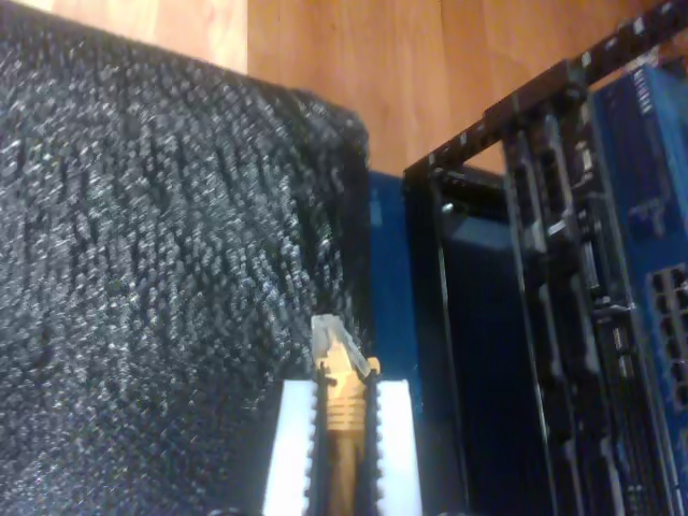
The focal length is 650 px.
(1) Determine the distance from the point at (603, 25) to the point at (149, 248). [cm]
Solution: Roughly 273.9 centimetres.
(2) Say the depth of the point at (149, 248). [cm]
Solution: Roughly 43.7 centimetres.
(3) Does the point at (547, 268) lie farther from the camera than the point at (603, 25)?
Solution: No.
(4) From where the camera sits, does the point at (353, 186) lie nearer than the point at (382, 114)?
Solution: Yes.
